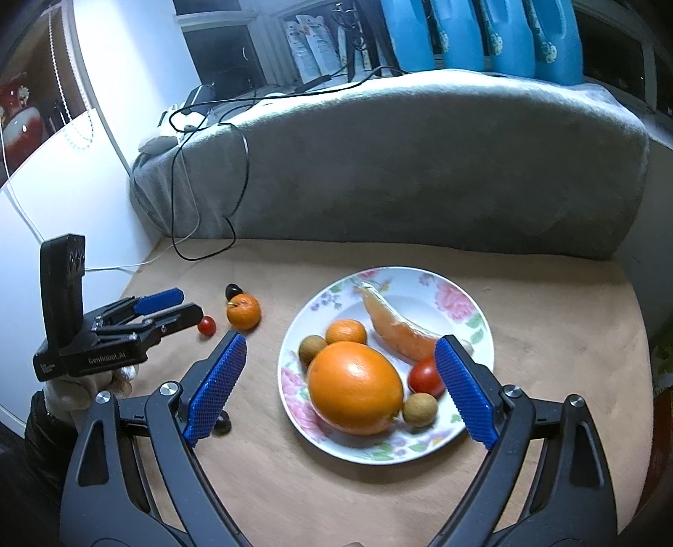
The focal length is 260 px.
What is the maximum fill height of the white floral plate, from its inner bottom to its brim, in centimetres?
approximately 2.7 cm

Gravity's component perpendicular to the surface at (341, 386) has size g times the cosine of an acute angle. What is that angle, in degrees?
approximately 11 deg

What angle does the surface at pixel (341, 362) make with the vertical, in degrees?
approximately 77 deg

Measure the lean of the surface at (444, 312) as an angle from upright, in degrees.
approximately 58 deg

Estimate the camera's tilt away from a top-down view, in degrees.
approximately 46 deg

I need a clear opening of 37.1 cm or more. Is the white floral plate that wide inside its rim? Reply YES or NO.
NO

